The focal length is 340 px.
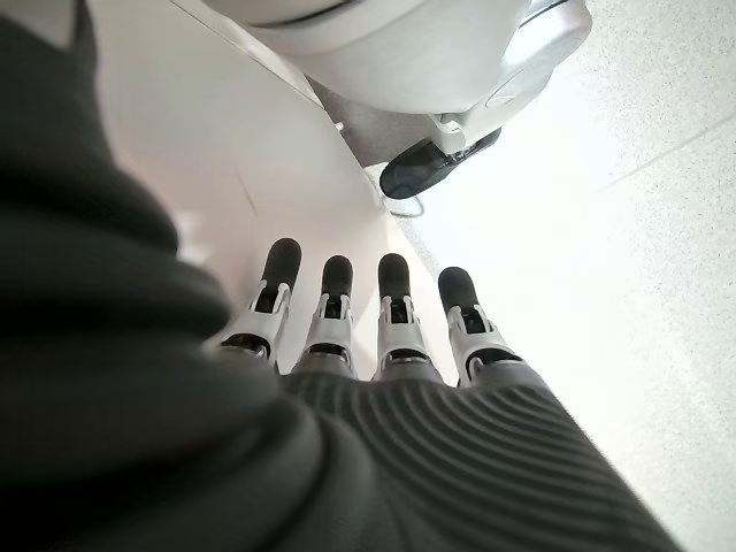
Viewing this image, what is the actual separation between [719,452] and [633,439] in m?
0.112

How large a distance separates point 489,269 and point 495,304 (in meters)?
0.054

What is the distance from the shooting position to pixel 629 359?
1.566 ft

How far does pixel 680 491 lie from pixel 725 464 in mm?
72

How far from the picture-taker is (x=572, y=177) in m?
0.455

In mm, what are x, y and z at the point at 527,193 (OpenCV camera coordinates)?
(259, -117, 473)

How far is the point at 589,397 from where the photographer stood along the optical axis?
50.2cm

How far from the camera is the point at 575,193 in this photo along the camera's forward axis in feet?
1.501

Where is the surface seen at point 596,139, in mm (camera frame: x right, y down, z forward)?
(329, -178, 439)

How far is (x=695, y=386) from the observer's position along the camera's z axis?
459 mm

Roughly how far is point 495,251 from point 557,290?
100mm

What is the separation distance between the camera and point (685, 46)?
390 millimetres

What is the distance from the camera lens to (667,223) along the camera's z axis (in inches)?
17.12

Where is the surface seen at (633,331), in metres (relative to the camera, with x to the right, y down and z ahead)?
(0.404, 0.073, 0.470)

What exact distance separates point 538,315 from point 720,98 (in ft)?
1.093

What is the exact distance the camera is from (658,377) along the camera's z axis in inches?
18.52

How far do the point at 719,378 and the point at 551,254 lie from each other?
275 millimetres

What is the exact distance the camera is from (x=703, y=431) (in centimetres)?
46.5
